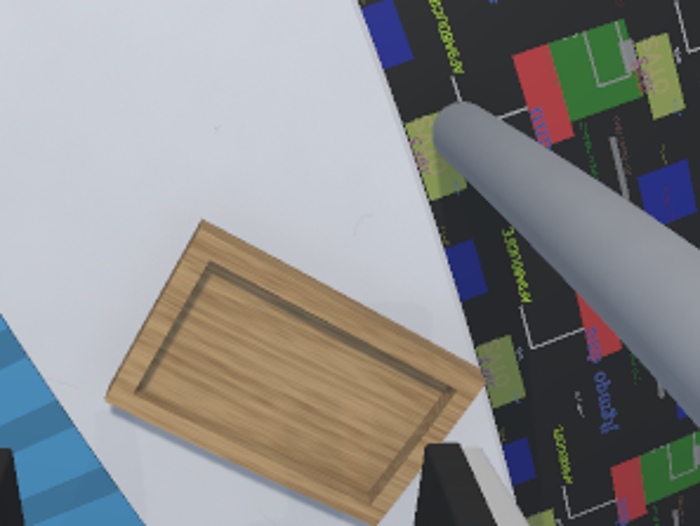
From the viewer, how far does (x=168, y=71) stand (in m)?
0.226

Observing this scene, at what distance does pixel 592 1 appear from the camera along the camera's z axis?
112.2cm

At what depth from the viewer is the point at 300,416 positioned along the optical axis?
0.870 feet

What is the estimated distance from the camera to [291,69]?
230 mm

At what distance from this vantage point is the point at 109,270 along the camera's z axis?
24.4 cm

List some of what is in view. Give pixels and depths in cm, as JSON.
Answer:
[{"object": "tray", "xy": [291, 378], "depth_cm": 26.0}]

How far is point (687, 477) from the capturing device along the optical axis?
1.438 meters

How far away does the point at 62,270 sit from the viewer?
0.794 feet
